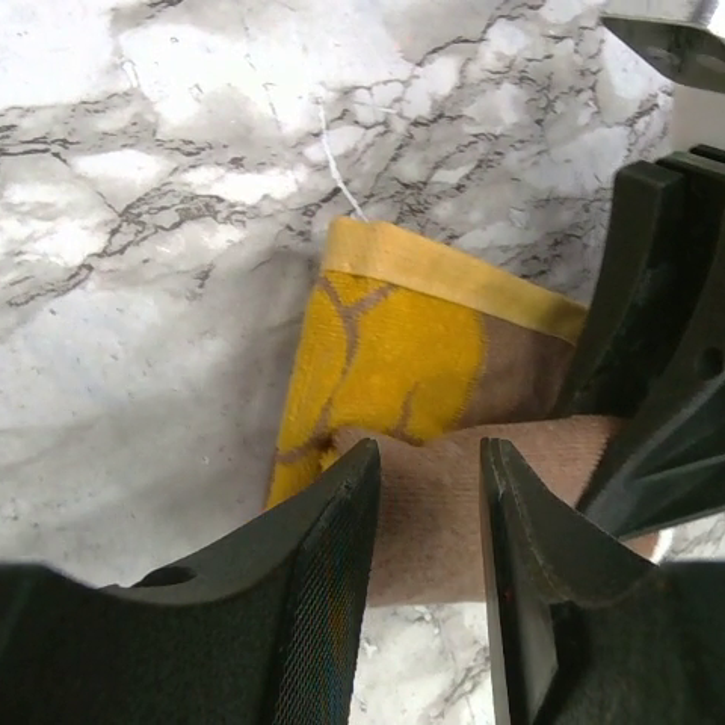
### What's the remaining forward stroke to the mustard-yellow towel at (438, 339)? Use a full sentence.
In the pointing direction, the distance still to close between the jaws and the mustard-yellow towel at (438, 339) is 0.060 meters.

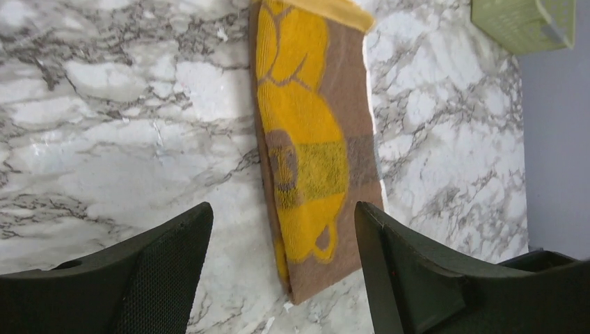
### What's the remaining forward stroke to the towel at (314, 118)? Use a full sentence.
In the pointing direction, the distance still to close between the jaws and the towel at (314, 118) is 0.112 meters.

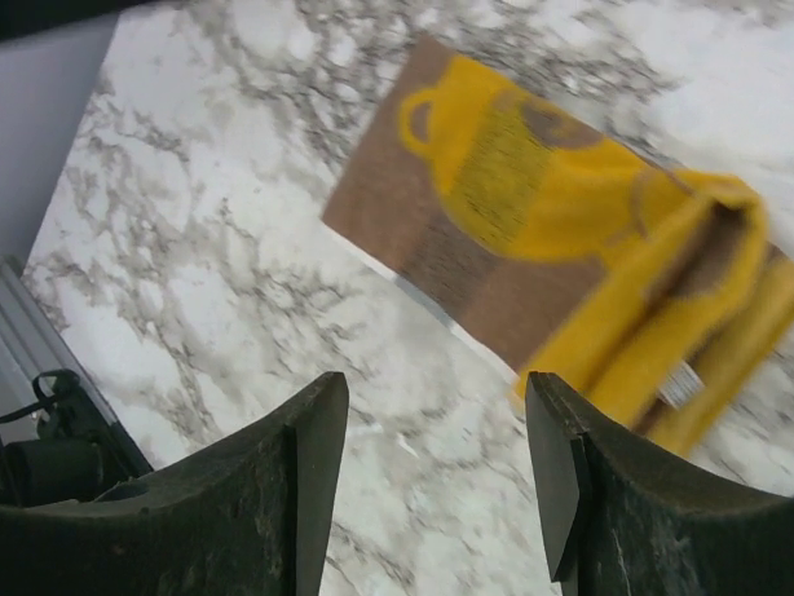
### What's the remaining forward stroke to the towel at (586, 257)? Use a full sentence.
In the pointing direction, the distance still to close between the jaws and the towel at (586, 257) is 0.112 meters.

